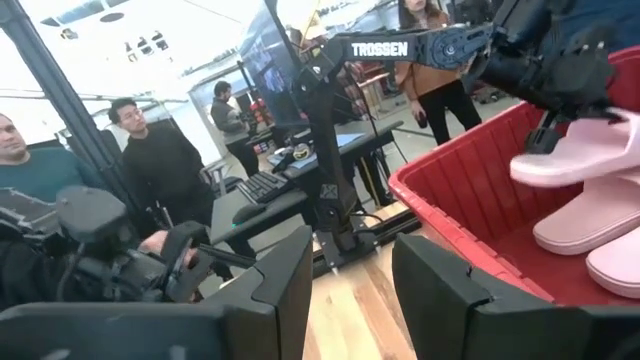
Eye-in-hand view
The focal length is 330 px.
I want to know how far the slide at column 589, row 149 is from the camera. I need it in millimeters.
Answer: 449 millimetres
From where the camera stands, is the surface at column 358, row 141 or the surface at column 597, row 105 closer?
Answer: the surface at column 597, row 105
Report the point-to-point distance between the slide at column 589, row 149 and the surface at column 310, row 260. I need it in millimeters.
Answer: 525 millimetres
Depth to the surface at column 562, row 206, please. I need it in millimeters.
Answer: 567 millimetres
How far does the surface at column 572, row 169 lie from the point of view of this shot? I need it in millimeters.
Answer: 425 millimetres
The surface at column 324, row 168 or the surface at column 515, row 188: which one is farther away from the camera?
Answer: the surface at column 324, row 168
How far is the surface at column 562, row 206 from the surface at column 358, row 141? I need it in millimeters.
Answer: 673 millimetres
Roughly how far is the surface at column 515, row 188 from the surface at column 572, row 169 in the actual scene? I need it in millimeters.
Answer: 130 millimetres
